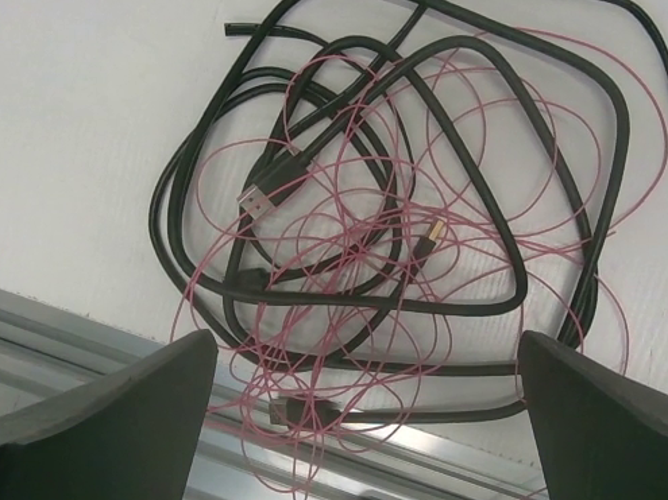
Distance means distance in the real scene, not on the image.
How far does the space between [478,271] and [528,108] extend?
93mm

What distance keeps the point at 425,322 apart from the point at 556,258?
0.083 meters

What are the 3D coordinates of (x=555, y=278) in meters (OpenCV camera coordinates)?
(0.126, 0.016, 0.291)

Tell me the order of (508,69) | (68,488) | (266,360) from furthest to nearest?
(266,360), (508,69), (68,488)

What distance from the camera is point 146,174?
1.089 feet

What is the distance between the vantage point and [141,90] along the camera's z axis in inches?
13.16

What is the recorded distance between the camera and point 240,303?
1.041ft

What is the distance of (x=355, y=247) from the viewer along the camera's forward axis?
11.99 inches

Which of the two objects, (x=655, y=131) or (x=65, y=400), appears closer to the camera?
(x=65, y=400)

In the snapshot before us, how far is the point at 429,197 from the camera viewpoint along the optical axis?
0.995ft

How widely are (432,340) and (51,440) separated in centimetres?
24.5

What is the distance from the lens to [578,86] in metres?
0.294

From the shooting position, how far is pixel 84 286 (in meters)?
0.336

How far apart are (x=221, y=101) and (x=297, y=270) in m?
0.108

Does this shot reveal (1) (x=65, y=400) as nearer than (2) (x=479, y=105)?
Yes

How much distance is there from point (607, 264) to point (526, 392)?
0.603ft

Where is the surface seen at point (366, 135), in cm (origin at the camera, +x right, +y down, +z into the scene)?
(1.9, -6.5, 30.6)

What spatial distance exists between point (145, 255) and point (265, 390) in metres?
0.111

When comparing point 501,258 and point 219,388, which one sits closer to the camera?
point 501,258

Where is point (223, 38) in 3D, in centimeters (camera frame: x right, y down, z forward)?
(-6.6, -12.6, 32.7)

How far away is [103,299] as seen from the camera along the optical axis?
0.334 meters

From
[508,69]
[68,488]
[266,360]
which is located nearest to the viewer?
[68,488]

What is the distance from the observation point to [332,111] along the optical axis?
0.309 meters
